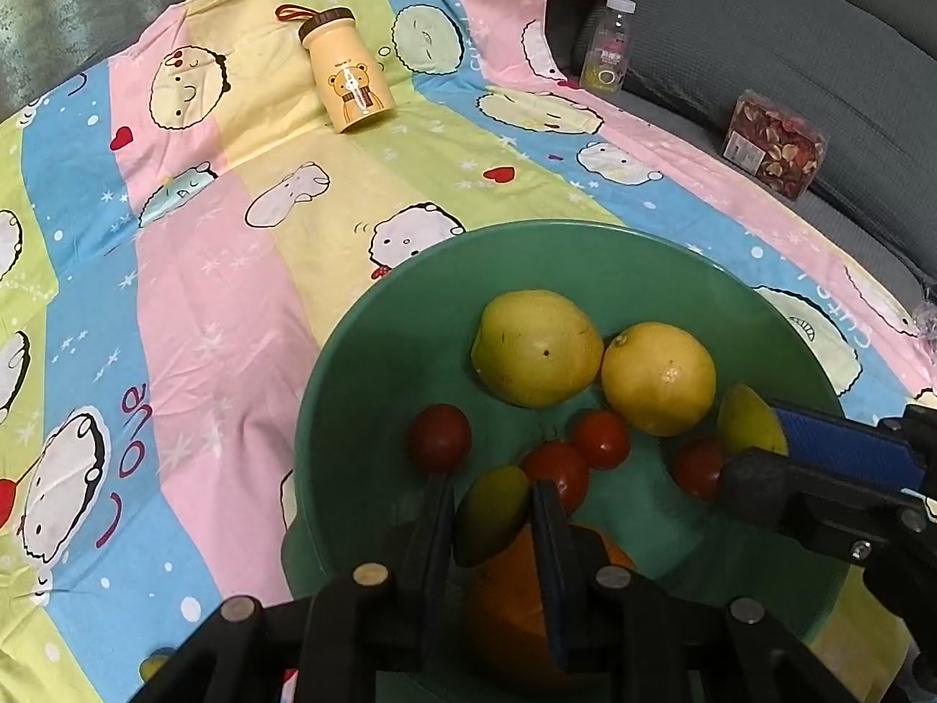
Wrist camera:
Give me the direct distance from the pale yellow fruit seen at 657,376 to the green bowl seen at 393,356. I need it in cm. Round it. Approximately 12 centimeters.
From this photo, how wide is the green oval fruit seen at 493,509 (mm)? Approximately 17 millimeters.
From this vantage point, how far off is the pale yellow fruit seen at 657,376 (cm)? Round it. Approximately 19 centimeters.
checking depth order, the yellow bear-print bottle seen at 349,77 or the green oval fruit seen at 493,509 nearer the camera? The green oval fruit.
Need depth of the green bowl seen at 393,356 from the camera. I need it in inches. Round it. Approximately 7 inches.
